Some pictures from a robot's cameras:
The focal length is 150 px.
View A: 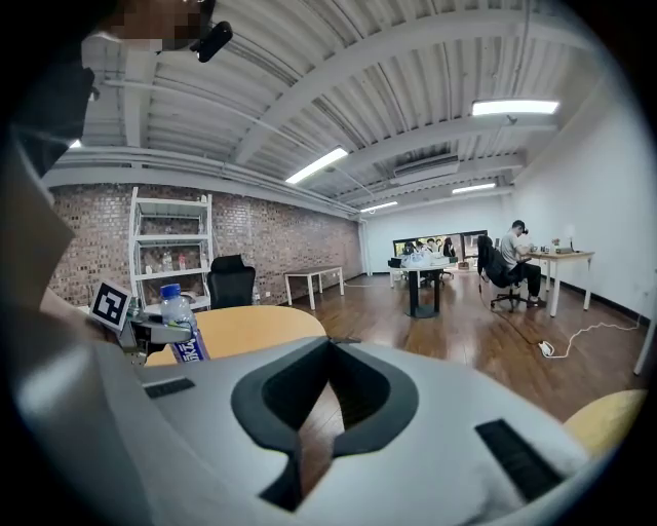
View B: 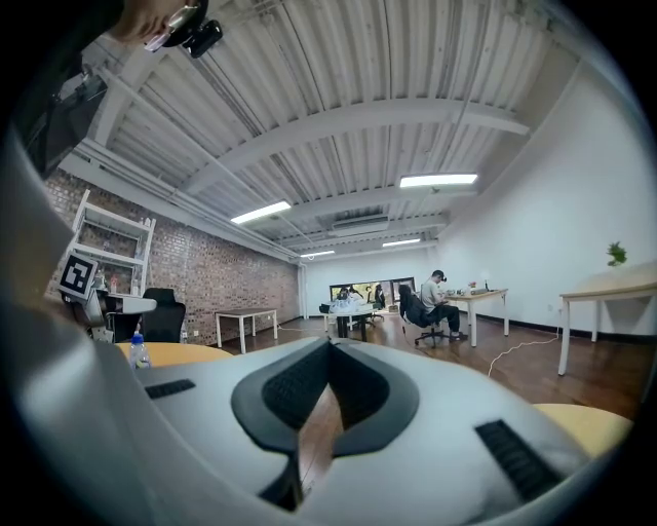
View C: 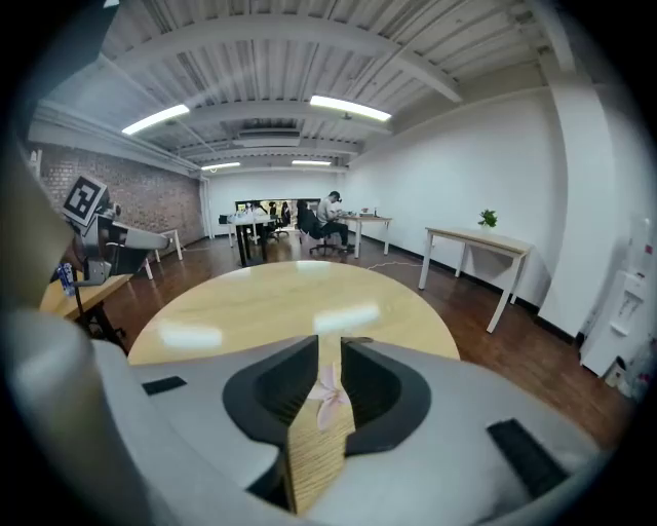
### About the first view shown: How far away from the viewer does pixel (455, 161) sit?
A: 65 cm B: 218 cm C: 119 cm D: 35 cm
B

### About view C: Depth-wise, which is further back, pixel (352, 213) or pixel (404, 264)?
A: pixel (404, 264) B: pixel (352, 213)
B

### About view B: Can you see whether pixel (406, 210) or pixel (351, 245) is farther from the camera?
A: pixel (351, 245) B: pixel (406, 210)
A

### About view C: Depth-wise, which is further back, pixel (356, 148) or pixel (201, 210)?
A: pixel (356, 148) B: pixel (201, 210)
B

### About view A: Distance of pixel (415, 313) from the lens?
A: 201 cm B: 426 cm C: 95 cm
A

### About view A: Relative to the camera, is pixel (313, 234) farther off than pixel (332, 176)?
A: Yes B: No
A

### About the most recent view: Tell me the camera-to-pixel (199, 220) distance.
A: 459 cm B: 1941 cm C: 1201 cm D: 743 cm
A

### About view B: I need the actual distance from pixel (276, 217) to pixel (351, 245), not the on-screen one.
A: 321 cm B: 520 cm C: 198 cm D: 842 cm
A

